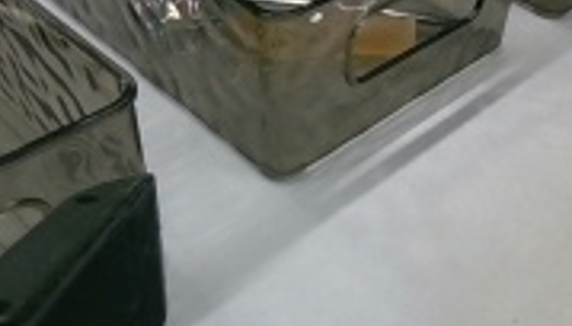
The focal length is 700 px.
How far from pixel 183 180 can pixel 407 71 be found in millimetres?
103

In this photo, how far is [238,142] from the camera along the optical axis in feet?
0.928

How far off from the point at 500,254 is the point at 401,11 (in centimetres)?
12.6

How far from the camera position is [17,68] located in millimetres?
272

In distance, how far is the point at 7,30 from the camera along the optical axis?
0.258 meters

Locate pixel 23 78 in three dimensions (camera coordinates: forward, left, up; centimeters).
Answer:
(27.4, 9.7, 3.2)

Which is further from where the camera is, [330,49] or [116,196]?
[330,49]

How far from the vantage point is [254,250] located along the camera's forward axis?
252 millimetres

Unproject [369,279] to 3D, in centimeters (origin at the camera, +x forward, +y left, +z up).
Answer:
(24.1, -3.0, -4.1)

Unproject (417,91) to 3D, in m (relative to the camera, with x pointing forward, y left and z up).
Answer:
(0.306, -0.059, 0.032)

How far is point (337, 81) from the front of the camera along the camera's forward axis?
26.0cm

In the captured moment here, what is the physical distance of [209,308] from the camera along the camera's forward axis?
0.772ft

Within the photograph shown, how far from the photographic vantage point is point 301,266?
0.246m

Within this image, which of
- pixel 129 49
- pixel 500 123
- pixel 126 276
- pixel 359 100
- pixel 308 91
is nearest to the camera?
pixel 126 276

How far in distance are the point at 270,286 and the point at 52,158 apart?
8.8 cm

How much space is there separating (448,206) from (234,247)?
0.083 m

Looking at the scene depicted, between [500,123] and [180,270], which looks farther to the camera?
[500,123]

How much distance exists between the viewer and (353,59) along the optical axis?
0.844ft

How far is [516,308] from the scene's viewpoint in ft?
0.754

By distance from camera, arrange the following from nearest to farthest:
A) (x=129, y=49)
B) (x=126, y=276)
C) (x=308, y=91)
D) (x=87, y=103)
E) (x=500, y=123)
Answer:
(x=126, y=276)
(x=87, y=103)
(x=308, y=91)
(x=500, y=123)
(x=129, y=49)

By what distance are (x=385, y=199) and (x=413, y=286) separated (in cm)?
4.2

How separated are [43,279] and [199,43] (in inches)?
8.14

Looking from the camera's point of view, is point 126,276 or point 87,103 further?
point 87,103
